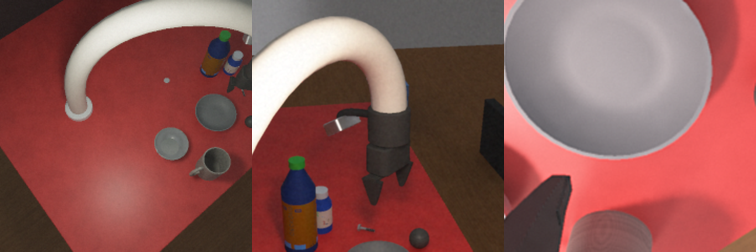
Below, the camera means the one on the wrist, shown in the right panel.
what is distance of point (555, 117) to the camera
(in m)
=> The camera is 0.274 metres from point (555, 117).
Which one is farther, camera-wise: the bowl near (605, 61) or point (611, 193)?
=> Point (611, 193), it's more distant.
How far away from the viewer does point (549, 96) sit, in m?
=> 0.271 metres from the camera.
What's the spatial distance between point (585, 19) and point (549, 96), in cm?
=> 5.9 centimetres or so.
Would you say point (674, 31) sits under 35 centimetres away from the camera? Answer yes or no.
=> Yes
